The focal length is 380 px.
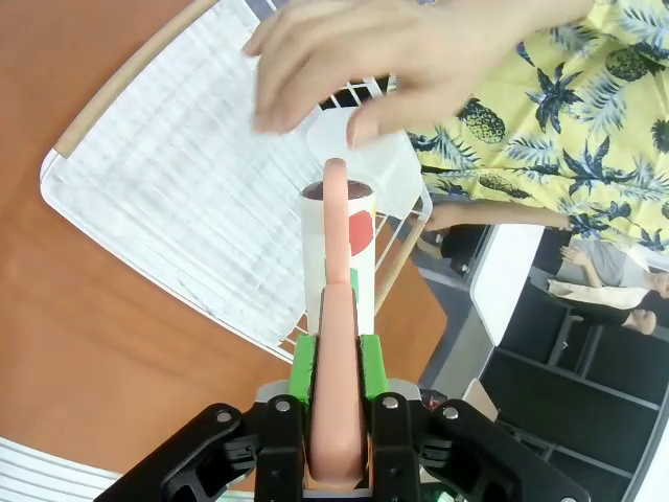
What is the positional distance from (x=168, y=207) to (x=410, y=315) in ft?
2.072

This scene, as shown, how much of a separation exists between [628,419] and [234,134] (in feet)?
15.725

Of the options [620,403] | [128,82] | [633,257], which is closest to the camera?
[128,82]

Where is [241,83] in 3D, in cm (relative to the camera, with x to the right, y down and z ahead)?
(-11.4, -21.7, 43.1)

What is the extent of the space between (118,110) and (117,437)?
406 millimetres

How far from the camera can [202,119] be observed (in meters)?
0.409

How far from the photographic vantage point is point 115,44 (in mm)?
306

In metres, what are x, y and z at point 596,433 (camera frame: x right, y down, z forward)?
(2.998, 2.015, 3.254)

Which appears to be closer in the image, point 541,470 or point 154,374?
point 541,470

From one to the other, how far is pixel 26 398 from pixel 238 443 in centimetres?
40.7

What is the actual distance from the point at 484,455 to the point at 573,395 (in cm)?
481.2

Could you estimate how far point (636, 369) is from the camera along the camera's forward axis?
3293 millimetres

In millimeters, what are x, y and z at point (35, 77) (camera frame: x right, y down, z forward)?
(-290, -174, 255)

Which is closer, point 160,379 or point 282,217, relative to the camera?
point 160,379

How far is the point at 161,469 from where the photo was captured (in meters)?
0.075

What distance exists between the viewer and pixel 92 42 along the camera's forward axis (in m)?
0.287

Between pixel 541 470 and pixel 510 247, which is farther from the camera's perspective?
pixel 510 247

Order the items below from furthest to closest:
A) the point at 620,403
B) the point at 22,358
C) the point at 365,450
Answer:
1. the point at 620,403
2. the point at 22,358
3. the point at 365,450

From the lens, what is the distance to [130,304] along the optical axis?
0.397 m

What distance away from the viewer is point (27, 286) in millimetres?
301

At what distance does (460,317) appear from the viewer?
3.475m

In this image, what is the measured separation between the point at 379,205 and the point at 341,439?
1.294 feet

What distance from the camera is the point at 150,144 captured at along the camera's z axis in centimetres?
37.1
